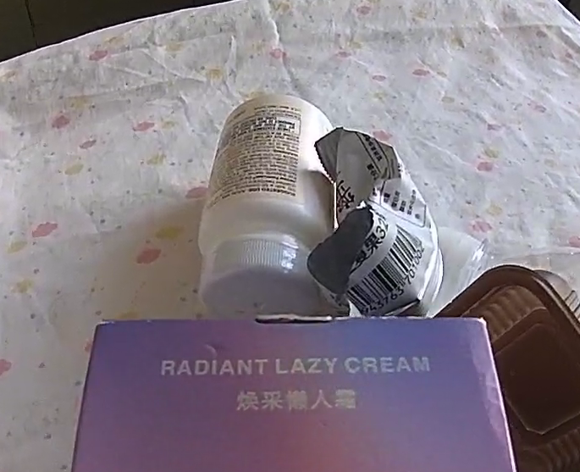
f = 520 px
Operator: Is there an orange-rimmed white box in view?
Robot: No
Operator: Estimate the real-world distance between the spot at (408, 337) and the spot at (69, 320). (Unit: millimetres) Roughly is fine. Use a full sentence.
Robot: The spot at (408, 337) and the spot at (69, 320) sit about 139 millimetres from each other.
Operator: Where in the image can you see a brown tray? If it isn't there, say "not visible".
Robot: (560, 390)
